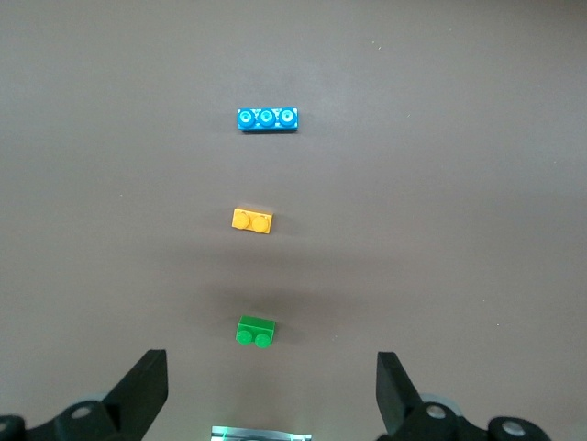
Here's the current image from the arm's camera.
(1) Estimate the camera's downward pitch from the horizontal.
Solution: 81°
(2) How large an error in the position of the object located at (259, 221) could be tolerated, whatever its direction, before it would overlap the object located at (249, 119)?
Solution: 12.3 cm
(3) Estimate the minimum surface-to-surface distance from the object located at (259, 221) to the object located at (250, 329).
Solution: 16.4 cm
